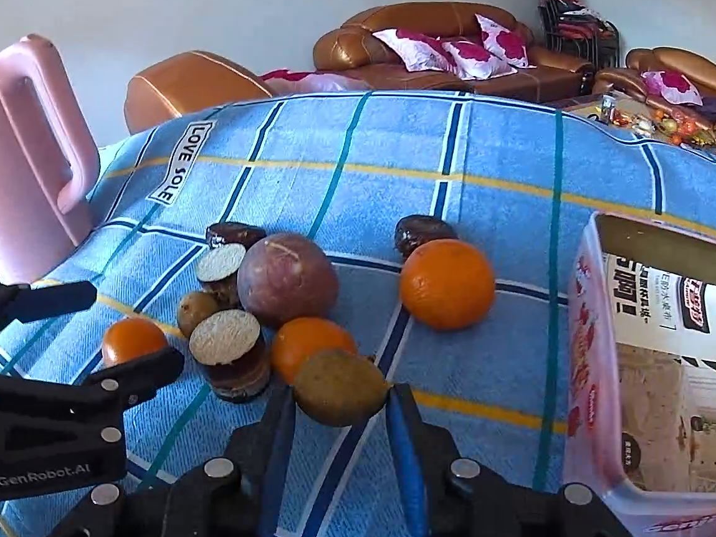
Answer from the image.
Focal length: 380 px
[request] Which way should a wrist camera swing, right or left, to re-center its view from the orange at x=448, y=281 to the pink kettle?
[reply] Left
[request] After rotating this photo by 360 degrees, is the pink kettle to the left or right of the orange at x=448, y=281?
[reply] Left
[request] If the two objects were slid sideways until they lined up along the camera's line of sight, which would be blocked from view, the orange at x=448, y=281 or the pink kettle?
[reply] The pink kettle
